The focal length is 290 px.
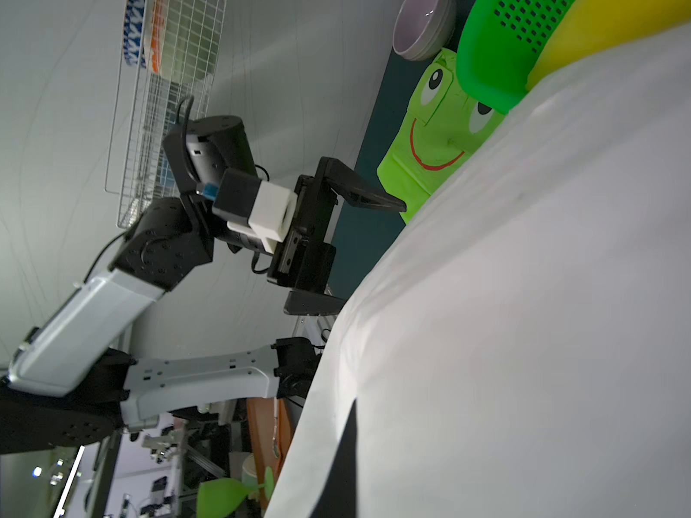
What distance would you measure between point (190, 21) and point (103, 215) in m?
0.378

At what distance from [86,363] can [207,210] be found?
21.9cm

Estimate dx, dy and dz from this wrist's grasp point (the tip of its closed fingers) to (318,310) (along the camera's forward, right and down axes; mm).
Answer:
(153, -28, -9)

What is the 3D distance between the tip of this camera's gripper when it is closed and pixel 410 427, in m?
0.019

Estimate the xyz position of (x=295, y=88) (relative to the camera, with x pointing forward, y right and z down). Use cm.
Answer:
(60.5, -10.1, -33.0)

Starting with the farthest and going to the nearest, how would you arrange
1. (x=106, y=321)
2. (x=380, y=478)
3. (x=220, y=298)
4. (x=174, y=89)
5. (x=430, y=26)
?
(x=220, y=298) > (x=174, y=89) > (x=430, y=26) > (x=106, y=321) > (x=380, y=478)

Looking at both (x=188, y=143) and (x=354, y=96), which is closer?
(x=188, y=143)

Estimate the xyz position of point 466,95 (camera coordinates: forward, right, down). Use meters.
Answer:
(0.391, 0.169, -0.212)

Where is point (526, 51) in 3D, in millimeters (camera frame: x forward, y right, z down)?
(282, 185, -197)

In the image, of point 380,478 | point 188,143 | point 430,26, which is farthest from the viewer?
point 430,26

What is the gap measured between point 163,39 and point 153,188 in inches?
10.08

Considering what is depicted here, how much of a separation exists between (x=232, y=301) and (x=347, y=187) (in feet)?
1.931

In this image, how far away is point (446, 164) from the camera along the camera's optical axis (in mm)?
396

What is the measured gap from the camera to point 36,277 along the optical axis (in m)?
0.583

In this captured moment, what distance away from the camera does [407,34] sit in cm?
48.8

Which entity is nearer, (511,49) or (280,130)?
(511,49)

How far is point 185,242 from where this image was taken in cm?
29.8

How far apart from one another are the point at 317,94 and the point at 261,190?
1.678 feet

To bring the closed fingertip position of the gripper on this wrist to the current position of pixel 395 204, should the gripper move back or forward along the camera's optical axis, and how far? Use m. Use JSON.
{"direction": "forward", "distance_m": 0.176}

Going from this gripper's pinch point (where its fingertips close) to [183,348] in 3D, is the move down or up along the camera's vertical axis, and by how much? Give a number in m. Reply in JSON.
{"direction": "down", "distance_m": 0.159}

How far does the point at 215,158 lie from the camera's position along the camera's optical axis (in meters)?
0.271

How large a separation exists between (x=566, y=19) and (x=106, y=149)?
682 mm

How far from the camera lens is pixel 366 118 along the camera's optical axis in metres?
0.681

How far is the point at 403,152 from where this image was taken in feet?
1.620

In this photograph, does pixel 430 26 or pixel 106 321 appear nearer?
pixel 106 321

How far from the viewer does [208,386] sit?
0.414 m

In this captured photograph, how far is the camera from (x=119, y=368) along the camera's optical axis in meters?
0.388
